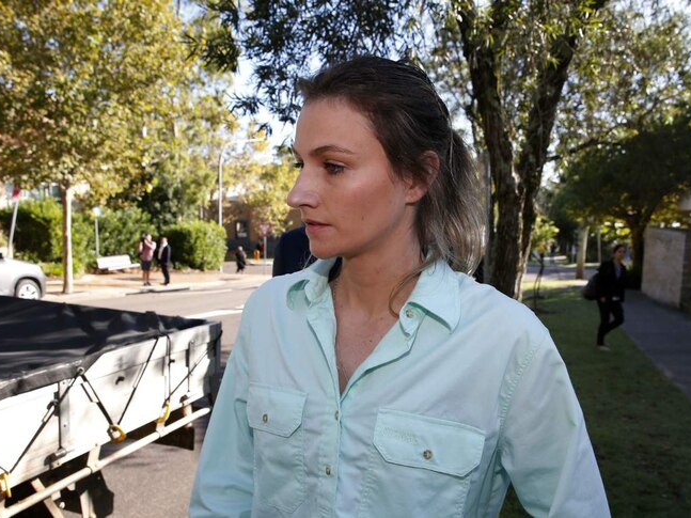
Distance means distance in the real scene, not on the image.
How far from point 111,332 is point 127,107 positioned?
1291 centimetres

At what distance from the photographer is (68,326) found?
3.99m

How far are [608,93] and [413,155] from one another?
8.52 m

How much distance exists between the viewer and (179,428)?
3.58 meters

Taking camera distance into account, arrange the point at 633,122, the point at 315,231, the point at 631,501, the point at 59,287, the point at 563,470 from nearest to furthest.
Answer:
the point at 563,470 → the point at 315,231 → the point at 631,501 → the point at 633,122 → the point at 59,287

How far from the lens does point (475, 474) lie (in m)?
1.34

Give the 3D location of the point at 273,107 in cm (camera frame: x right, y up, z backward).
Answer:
(-71, 152, -547)

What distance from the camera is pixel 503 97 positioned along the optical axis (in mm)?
6103

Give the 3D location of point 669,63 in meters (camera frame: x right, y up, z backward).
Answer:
(4.60, 2.77, -7.63)

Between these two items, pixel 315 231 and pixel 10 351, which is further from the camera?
pixel 10 351

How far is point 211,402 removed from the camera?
403 cm

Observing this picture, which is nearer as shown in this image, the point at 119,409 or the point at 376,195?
the point at 376,195

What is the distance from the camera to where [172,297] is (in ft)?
58.6

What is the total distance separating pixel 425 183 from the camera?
5.26ft

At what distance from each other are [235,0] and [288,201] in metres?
5.05

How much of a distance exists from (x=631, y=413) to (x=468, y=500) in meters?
5.84

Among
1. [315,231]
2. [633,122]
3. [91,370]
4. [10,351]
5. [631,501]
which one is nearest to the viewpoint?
[315,231]

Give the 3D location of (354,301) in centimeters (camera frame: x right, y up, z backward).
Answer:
(3, -13, -167)

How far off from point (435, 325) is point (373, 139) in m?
0.52

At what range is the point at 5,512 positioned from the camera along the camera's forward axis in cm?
228

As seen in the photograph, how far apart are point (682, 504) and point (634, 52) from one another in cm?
573

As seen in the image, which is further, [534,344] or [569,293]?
[569,293]

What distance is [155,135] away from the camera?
17.9 m
